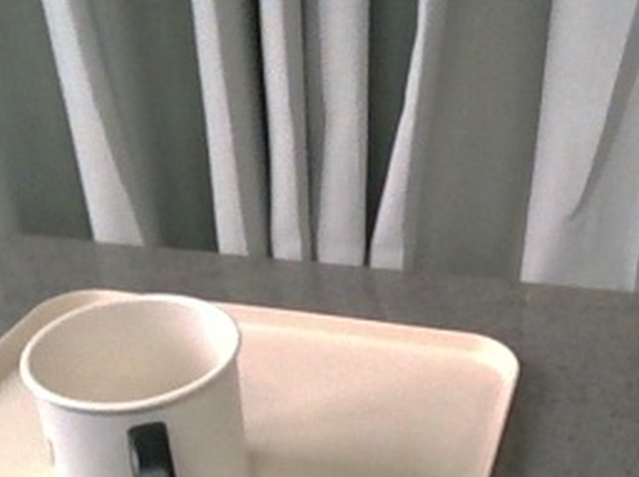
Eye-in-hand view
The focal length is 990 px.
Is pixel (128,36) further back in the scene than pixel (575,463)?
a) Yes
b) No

a

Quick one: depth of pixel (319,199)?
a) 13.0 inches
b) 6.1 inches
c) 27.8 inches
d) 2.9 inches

c

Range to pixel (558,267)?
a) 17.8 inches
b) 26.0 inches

b

